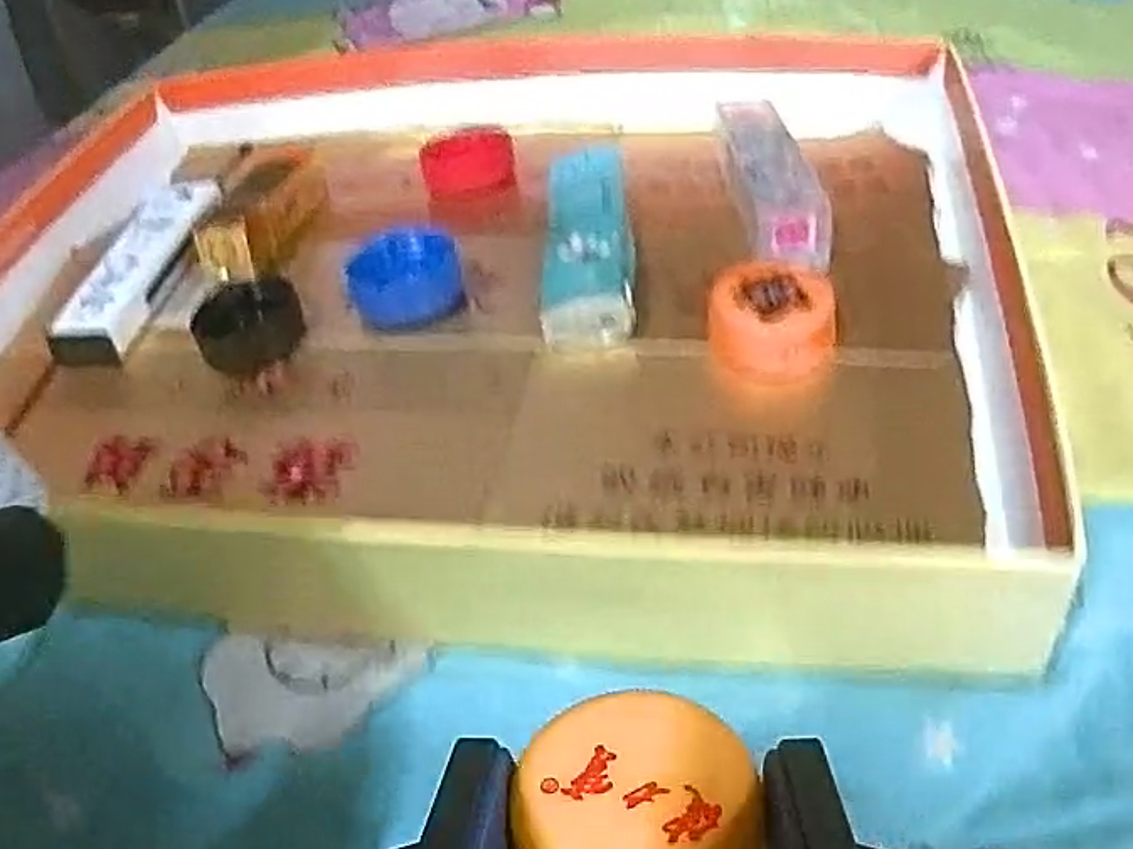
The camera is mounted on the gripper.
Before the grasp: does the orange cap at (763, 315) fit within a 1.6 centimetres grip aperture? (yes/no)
no

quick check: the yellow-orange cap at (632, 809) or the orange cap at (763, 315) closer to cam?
yellow-orange cap

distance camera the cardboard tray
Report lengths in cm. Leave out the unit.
16.1

